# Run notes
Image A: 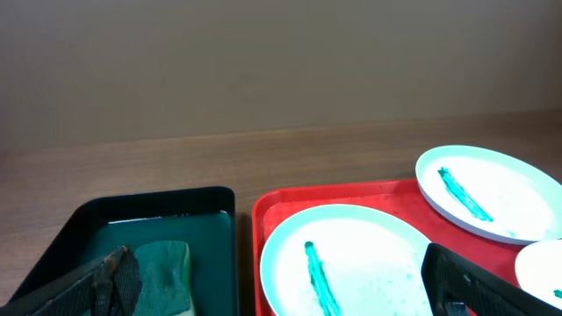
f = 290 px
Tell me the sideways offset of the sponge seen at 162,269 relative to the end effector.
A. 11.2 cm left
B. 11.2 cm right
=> A
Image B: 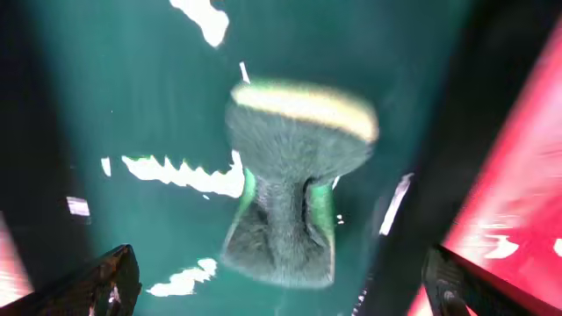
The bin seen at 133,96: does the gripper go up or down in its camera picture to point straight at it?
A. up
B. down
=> A
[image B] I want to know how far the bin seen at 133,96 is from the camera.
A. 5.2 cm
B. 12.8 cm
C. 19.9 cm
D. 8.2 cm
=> B
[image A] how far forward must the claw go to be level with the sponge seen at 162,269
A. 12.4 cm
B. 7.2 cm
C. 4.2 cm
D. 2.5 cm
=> A
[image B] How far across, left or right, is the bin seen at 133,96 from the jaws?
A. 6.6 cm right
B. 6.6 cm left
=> B
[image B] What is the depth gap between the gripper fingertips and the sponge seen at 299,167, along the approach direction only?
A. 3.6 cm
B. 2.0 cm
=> B
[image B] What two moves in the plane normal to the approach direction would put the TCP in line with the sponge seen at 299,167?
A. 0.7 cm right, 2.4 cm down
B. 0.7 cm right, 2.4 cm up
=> B
